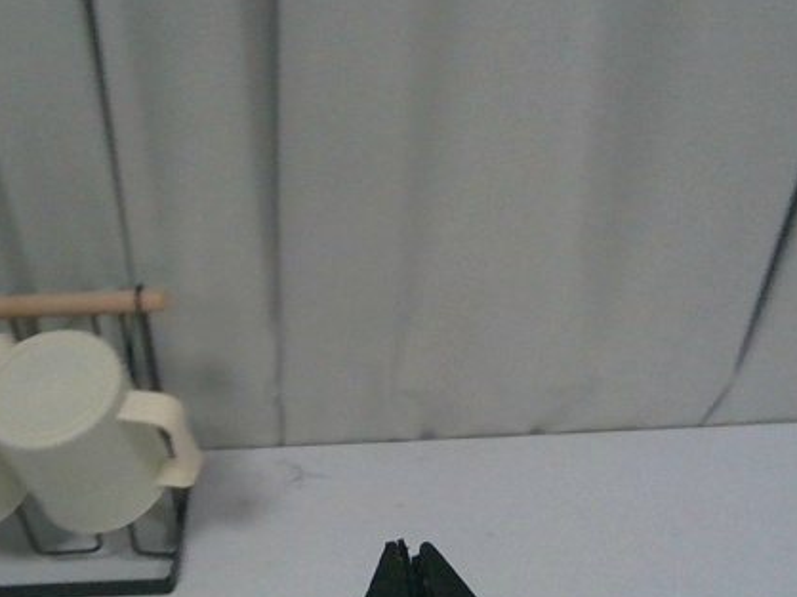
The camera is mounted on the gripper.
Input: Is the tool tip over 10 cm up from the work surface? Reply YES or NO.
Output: YES
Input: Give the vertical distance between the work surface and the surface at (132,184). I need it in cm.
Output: 23.1 cm
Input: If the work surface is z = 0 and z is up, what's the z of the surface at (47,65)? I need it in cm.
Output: 30.0 cm
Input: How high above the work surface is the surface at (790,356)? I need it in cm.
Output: 8.0 cm
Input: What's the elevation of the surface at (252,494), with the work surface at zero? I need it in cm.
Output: 0.0 cm
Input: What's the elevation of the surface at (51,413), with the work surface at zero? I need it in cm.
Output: 15.4 cm
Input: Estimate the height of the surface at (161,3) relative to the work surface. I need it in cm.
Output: 32.8 cm
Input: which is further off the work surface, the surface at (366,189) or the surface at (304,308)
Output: The surface at (366,189)
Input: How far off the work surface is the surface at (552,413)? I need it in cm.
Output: 2.6 cm
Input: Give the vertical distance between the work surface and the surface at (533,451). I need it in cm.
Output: 0.0 cm
